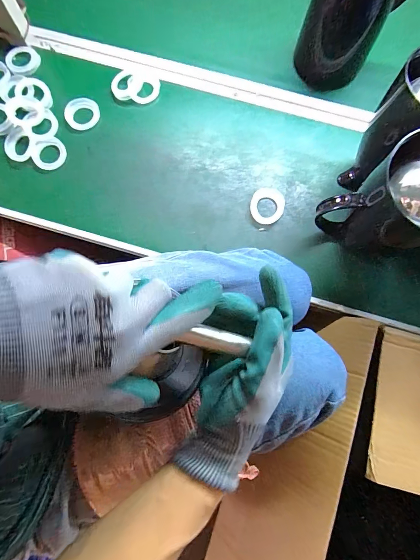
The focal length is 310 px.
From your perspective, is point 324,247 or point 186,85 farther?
point 186,85

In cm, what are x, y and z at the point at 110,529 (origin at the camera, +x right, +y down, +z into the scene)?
(-8.2, 20.6, 26.0)

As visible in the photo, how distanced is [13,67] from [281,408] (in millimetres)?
726

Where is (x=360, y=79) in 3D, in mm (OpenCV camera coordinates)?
(298, -397, 623)

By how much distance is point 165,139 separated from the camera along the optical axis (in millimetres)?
560

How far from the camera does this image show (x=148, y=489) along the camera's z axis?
0.895 ft

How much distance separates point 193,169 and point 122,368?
432 millimetres

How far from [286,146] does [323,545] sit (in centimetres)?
59.5

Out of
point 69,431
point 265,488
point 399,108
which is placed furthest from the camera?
point 265,488

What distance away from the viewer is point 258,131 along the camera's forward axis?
1.863 ft

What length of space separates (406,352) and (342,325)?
0.304 feet

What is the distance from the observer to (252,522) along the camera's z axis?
1.598 ft

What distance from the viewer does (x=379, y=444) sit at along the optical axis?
425 mm

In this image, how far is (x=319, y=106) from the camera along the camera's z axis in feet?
1.940

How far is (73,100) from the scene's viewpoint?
55.8cm

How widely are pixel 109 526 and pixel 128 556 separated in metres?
0.032

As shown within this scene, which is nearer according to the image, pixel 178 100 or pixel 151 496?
pixel 151 496

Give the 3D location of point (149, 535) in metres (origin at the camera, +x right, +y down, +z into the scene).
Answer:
(-0.048, 0.200, 0.246)

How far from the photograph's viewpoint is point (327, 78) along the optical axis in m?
0.603

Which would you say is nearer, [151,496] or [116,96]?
[151,496]

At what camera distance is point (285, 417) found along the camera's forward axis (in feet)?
1.083

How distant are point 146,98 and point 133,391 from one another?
54.8 cm

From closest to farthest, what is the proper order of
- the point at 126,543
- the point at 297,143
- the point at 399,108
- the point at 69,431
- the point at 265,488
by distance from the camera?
the point at 126,543 < the point at 69,431 < the point at 399,108 < the point at 265,488 < the point at 297,143
